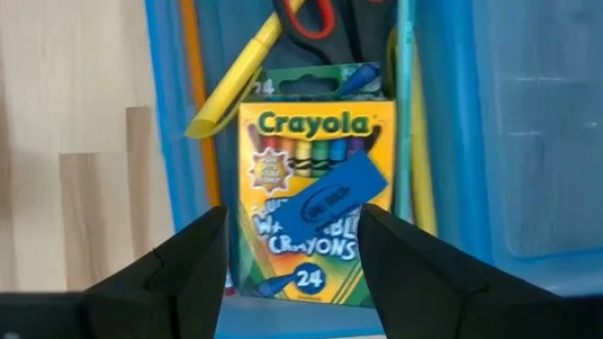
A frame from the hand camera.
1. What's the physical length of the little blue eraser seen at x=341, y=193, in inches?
2.0 in
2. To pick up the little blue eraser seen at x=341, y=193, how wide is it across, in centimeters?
2.0 cm
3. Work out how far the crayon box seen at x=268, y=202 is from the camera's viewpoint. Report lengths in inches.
6.9 in
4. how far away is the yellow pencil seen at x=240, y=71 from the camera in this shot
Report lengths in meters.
0.193 m
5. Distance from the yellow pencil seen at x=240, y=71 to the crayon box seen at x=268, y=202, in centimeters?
7.1 cm
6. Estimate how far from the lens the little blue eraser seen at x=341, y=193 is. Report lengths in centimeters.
16.4 cm
